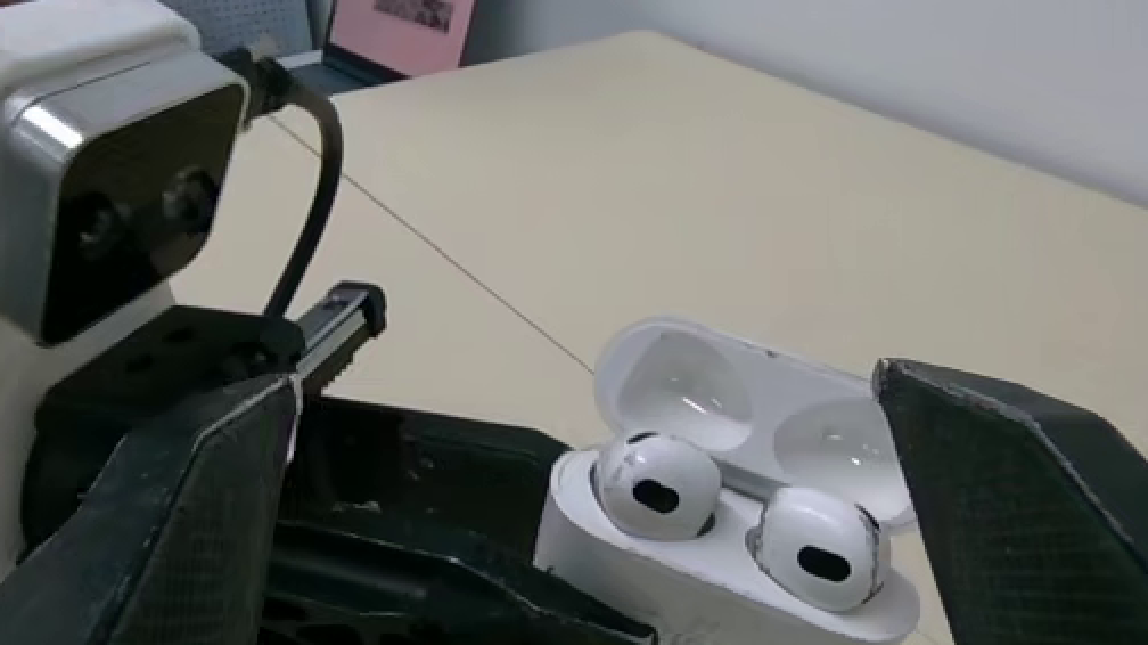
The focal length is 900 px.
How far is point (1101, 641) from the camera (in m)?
0.07
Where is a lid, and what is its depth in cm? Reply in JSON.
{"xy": [780, 418], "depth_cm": 12.9}
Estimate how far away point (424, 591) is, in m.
0.12
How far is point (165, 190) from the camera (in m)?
0.14
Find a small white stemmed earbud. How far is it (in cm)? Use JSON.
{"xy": [659, 486], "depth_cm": 12.2}
